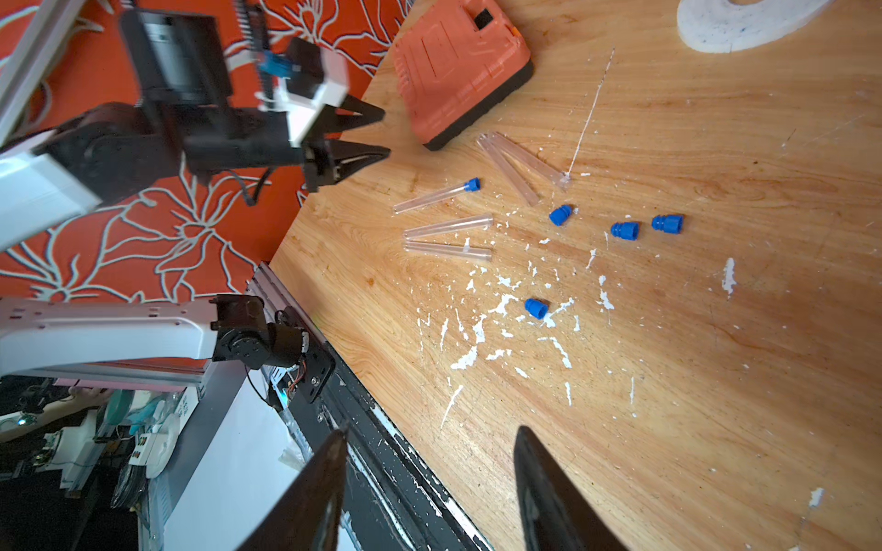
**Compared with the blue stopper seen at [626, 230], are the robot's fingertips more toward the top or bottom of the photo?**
bottom

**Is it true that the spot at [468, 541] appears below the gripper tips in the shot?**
yes

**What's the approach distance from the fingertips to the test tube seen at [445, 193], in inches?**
15.7 inches

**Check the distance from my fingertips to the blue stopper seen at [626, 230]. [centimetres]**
28.4 centimetres

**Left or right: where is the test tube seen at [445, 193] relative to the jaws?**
right

